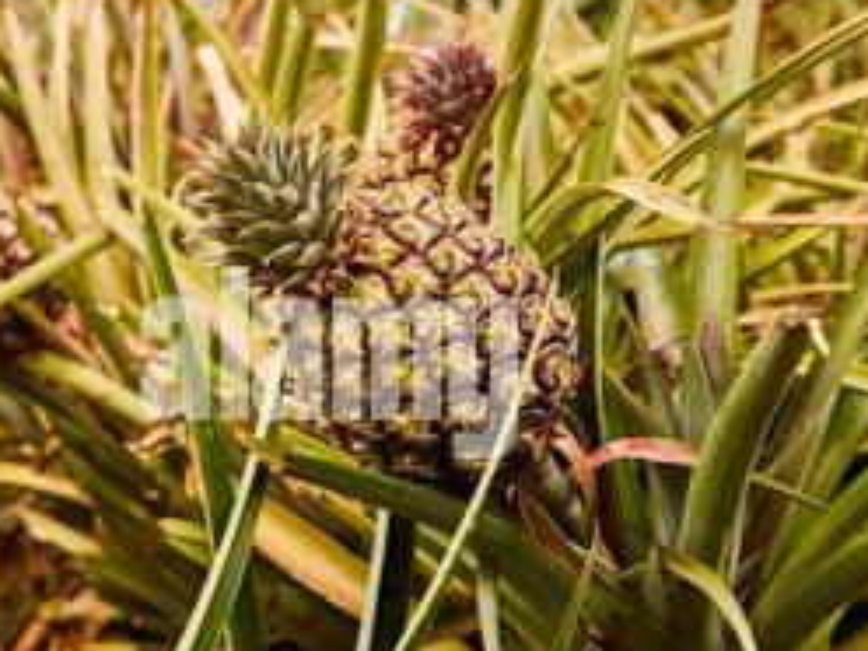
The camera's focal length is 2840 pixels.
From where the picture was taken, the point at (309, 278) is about 1.40 metres away.
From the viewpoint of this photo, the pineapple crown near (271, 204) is 1.38 metres away.
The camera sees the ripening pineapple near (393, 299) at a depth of 1.39 metres.
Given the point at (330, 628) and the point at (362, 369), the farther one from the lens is the point at (330, 628).
